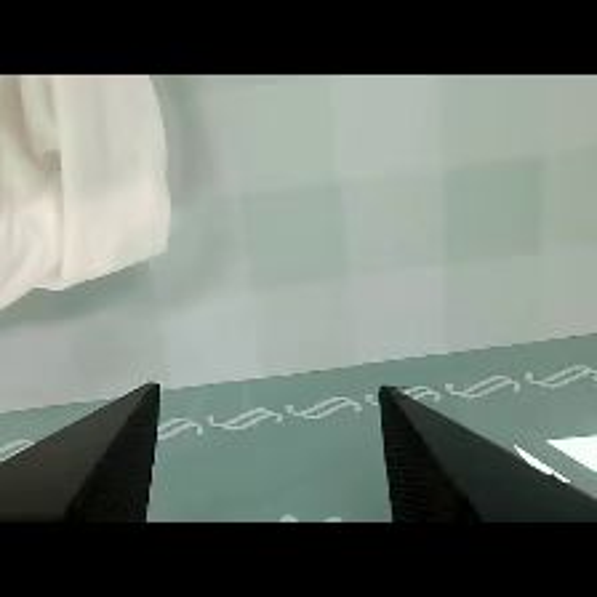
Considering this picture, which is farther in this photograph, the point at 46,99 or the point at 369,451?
the point at 369,451

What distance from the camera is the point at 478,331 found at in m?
0.264

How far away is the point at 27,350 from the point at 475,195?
18.7 cm

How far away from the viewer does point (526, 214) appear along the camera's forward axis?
0.248 m

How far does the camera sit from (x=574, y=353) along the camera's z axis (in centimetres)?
26.9

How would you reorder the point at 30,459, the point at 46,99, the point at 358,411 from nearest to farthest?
the point at 30,459
the point at 46,99
the point at 358,411

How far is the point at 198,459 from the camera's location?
279 millimetres

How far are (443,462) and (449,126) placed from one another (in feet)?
0.584

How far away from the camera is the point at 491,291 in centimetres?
25.8

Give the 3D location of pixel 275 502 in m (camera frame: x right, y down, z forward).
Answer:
(-0.001, 0.087, 0.288)

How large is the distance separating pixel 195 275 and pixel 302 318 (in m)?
0.046

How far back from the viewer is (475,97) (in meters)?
0.233

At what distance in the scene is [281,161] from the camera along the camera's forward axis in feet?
0.780

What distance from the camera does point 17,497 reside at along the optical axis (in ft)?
0.241

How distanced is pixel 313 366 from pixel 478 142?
4.27 inches

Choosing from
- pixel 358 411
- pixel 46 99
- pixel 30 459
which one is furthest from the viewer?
pixel 358 411

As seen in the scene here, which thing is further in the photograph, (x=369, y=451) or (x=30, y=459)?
(x=369, y=451)

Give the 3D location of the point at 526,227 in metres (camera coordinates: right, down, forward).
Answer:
(0.097, -0.032, 0.250)

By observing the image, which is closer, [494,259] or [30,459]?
[30,459]

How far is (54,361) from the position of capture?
26.1 centimetres

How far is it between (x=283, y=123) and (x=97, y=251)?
0.281ft

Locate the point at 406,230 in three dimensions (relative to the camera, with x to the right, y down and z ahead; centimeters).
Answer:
(5.0, -3.0, 24.8)
